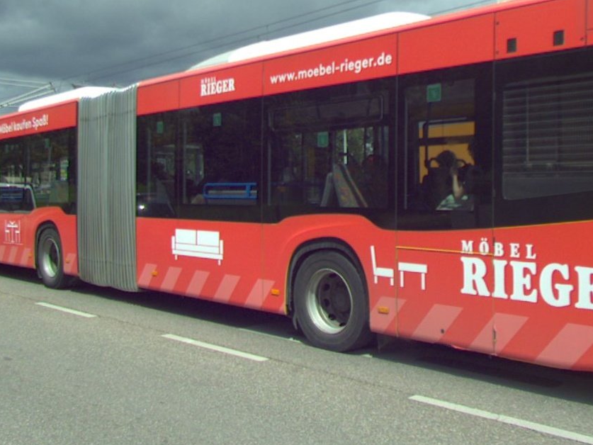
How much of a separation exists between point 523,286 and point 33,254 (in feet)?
27.7

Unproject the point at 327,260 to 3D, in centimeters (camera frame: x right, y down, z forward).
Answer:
(28, 33, 649)

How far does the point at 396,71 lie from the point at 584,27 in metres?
1.55

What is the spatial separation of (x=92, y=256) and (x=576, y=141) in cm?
692

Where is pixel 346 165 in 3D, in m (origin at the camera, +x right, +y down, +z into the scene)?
(0.46, -0.51, 6.53)

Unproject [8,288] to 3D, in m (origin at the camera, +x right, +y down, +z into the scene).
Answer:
(-4.64, 1.04, 11.27)

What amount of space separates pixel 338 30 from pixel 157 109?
2.84 m

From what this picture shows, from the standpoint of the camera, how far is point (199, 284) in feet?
25.9

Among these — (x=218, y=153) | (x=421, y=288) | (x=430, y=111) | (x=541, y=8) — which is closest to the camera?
(x=541, y=8)

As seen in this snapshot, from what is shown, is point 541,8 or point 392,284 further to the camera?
point 392,284

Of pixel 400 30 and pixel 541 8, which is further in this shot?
pixel 400 30

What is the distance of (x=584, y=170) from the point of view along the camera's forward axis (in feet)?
15.8

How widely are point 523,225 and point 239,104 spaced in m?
3.44

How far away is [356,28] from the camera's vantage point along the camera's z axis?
6.39 m

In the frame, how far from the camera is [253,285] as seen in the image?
23.4 ft

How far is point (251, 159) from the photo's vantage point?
1095 cm

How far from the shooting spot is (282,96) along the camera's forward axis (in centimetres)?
695

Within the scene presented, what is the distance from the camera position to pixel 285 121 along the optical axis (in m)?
9.16

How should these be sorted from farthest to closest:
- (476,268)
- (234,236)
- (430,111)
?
(430,111), (234,236), (476,268)

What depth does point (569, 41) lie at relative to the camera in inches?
186

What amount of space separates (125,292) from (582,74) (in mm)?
6286

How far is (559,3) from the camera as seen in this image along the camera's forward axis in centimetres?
479

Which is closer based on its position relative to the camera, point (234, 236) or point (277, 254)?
point (277, 254)
